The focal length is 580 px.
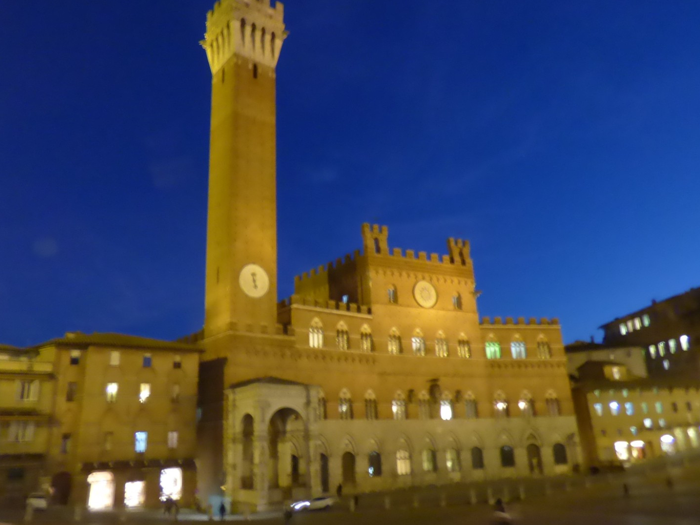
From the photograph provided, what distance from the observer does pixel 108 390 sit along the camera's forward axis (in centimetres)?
3670

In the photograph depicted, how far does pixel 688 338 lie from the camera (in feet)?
262

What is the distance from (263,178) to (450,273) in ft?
63.6

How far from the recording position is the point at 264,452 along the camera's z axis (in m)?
34.4

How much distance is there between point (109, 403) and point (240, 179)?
59.0ft

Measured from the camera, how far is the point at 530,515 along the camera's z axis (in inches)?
991

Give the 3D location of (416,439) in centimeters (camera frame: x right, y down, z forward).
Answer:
(522, 1398, 4675)

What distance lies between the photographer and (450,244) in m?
54.5

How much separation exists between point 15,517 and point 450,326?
35889 millimetres

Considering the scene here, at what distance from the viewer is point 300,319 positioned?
43.6 m

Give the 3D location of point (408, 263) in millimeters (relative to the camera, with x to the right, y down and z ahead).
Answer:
(4989, 75, 50729)

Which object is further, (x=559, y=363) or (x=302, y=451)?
(x=559, y=363)

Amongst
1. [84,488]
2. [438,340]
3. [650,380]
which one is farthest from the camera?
[650,380]

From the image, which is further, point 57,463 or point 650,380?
point 650,380

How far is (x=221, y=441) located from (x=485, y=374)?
24695 millimetres

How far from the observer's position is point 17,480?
3350cm

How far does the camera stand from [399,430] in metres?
46.1

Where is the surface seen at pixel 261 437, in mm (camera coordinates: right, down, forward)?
(-5237, 10296, 34602)

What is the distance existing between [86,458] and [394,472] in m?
21.9

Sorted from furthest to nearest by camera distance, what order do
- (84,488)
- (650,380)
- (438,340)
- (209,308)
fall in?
(650,380), (438,340), (209,308), (84,488)

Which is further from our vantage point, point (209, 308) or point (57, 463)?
point (209, 308)

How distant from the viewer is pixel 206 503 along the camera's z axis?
126 ft

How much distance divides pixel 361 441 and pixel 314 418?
793 cm
